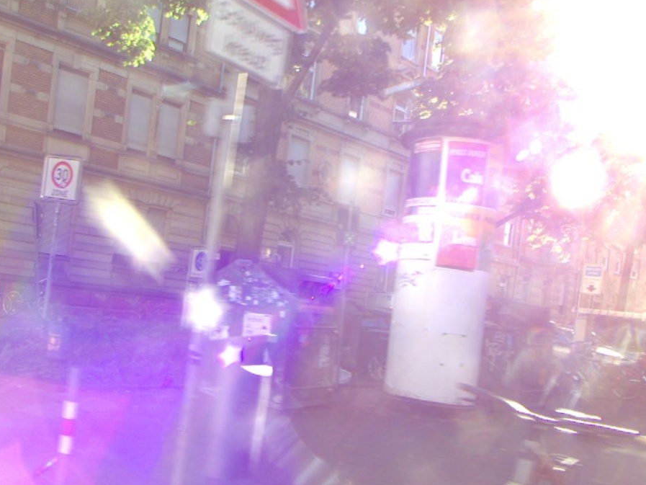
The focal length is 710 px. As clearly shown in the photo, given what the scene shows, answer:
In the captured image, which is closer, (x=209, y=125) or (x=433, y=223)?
(x=209, y=125)

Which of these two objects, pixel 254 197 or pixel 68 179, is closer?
pixel 68 179

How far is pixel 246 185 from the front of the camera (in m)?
12.0

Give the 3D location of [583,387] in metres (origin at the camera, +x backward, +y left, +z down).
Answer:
(-14.33, -5.21, 2.81)

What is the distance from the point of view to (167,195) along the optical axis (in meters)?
25.3

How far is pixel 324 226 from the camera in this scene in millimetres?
31207

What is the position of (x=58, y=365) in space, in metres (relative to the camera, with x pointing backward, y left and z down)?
(-8.91, 3.42, 1.52)

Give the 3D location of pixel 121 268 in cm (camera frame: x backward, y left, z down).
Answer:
(-2410, 692, 85)

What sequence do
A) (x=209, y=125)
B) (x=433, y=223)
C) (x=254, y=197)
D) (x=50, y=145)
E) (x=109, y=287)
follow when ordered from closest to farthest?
(x=209, y=125)
(x=433, y=223)
(x=254, y=197)
(x=50, y=145)
(x=109, y=287)

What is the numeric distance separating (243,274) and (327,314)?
1.21 metres

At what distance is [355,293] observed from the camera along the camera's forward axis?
107ft

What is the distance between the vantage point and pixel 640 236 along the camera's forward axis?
25801 millimetres

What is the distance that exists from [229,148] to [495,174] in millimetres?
7259

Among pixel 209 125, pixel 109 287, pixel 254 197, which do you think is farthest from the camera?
pixel 109 287

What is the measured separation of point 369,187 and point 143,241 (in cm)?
1213

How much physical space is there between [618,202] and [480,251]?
477 inches

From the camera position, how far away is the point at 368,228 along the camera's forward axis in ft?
109

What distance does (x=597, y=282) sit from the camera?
1826cm

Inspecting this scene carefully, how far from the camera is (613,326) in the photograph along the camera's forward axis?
80.7ft

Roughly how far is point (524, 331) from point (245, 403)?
892cm

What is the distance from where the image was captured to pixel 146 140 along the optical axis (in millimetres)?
24882

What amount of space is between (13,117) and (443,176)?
52.2 feet
